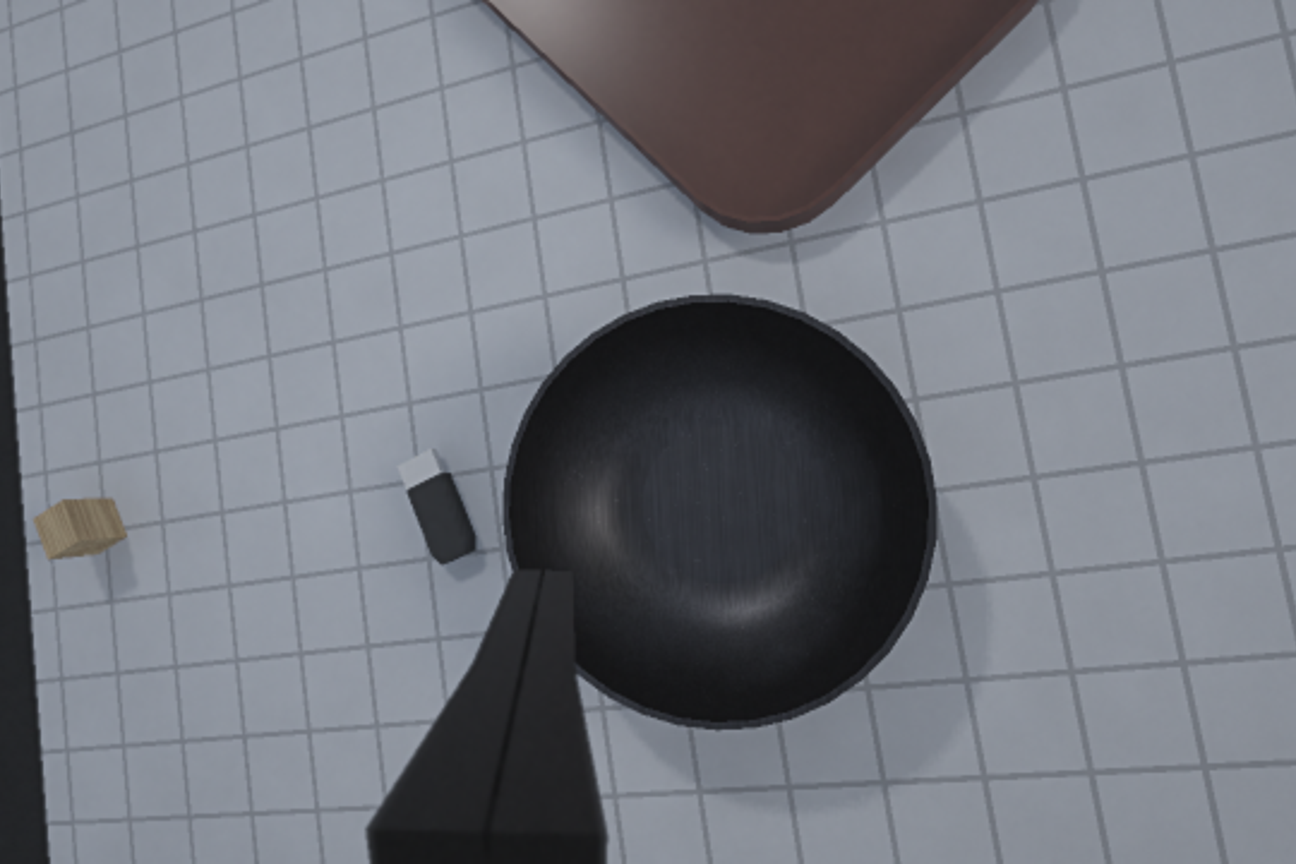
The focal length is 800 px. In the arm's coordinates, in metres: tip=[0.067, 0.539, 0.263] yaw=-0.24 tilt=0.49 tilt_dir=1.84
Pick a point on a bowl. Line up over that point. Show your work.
Bowl: at (723, 510)
Going straight down, the gripper lands at: (713, 524)
Gap right in the image ≈ 0.004 m
Gap up in the image ≈ 0.006 m
Image right, in the arm's axes = (cos(yaw), sin(yaw)) = (cos(-0.24), sin(-0.24)) = (0.971, -0.238)
Image up, in the arm's axes = (-sin(yaw), cos(yaw)) = (0.238, 0.971)
Move = gap right × image right + gap up × image up = 0.004 × (0.971, -0.238) + 0.006 × (0.238, 0.971) = (0.005, 0.005) m
New position = tip + move = (0.067, 0.539) + (0.005, 0.005) = (0.072, 0.544) m
Length of the move = √(0.005² + 0.005²) = 0.007 m
Lined up before moving (within 0.02 m)? 0.007 < 0.02, so yes
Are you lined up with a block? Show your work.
Block: at (80, 526)
Going straight down, the gripper lands at: (713, 524)
Gap right in the image ≈ -0.333 m
Gap up in the image ≈ -0.010 m
Image right, in the arm's axes = (cos(yaw), sin(yaw)) = (cos(-0.24), sin(-0.24)) = (0.971, -0.238)
Image up, in the arm's axes = (-sin(yaw), cos(yaw)) = (0.238, 0.971)
Move = gap right × image right + gap up × image up = -0.333 × (0.971, -0.238) + (-0.010) × (0.238, 0.971) = (-0.326, 0.070) m
New position = tip + move = (0.067, 0.539) + (-0.326, 0.070) = (-0.259, 0.609) m
Length of the move = √((-0.326)² + 0.070²) = 0.333 m
Lined up (within 0.02 m)? 0.333 ≥ 0.02, so no
